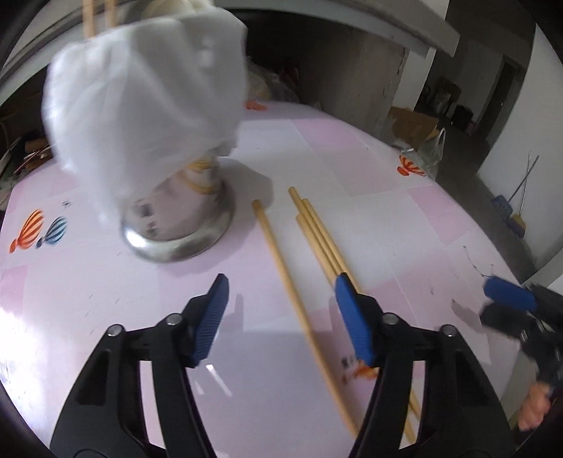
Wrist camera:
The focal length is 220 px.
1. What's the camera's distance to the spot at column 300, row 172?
24.2 centimeters
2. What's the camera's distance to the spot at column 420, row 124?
72.8 centimeters
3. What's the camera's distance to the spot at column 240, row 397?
10.3 centimeters
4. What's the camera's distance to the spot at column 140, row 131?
6.8 centimeters
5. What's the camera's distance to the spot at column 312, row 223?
19.3 centimeters
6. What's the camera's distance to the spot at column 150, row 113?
6.6 centimeters
